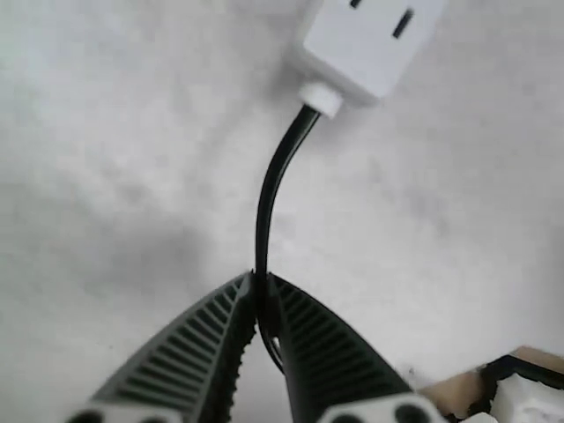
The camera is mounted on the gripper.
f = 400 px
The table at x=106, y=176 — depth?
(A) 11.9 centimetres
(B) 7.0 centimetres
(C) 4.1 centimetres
(A) 11.9 centimetres
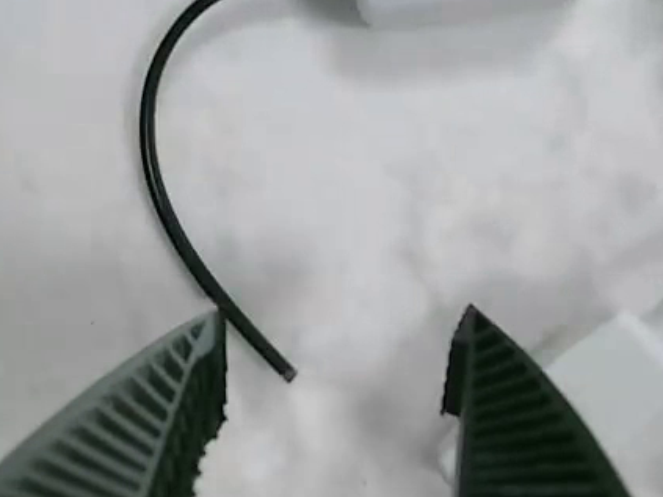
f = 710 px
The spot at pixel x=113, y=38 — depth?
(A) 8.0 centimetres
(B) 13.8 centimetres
(B) 13.8 centimetres
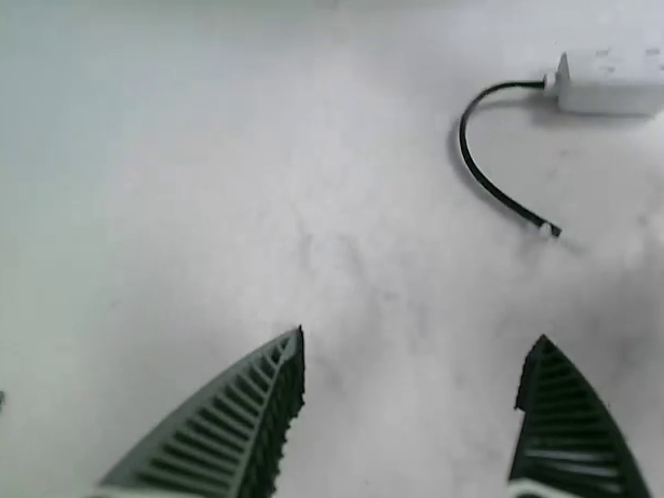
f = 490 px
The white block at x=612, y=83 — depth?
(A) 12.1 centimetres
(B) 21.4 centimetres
(B) 21.4 centimetres
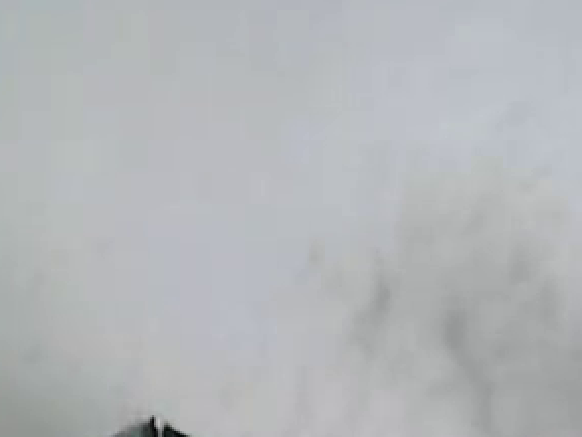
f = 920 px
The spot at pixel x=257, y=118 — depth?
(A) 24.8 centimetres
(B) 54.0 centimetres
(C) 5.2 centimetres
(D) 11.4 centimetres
(A) 24.8 centimetres
